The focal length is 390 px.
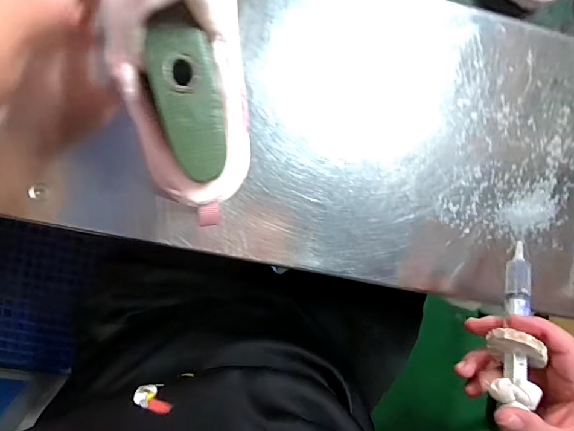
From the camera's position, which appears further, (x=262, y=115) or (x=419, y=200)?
(x=419, y=200)

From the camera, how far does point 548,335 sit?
11.17 inches

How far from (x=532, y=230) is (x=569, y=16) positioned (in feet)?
0.644

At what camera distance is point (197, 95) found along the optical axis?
0.182 meters

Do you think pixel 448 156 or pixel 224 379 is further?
pixel 448 156

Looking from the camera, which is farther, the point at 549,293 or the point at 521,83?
the point at 549,293

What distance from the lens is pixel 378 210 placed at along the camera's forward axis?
1.140 feet

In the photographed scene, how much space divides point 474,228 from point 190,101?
0.287m

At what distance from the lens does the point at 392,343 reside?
55.3 cm

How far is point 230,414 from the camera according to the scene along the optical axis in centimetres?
26.1

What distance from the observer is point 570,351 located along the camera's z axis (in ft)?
0.914

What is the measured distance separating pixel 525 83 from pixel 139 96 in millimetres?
323

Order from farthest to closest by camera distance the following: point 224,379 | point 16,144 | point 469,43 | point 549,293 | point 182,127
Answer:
point 549,293 → point 469,43 → point 16,144 → point 224,379 → point 182,127

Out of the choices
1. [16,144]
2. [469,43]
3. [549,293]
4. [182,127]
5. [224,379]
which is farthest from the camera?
[549,293]

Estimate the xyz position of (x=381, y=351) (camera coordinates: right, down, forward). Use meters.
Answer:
(0.129, 0.189, 0.540)

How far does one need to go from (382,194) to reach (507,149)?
0.381 feet

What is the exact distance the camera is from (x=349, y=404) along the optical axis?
0.339 metres

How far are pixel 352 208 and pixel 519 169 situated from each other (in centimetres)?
15.2

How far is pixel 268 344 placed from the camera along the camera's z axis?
0.376 metres

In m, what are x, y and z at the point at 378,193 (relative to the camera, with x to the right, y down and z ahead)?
(0.077, -0.018, 0.345)

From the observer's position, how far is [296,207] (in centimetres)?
33.4

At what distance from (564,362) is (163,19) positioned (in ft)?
1.075

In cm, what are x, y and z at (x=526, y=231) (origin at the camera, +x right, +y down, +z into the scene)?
(21.6, 1.6, 37.4)
